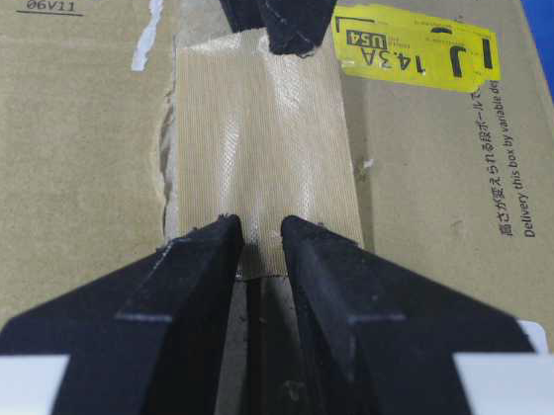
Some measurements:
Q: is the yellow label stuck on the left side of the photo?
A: no, the yellow label is toward the upper right.
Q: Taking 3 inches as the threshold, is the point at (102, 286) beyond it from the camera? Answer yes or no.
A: yes
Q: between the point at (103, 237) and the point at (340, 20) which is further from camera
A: the point at (340, 20)
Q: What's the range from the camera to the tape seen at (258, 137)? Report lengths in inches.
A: approximately 7.4 inches
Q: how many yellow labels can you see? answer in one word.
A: one
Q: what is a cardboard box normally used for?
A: packing and shipping things
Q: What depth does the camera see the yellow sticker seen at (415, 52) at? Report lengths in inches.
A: approximately 8.7 inches
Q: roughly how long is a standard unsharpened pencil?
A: about 19 centimetres
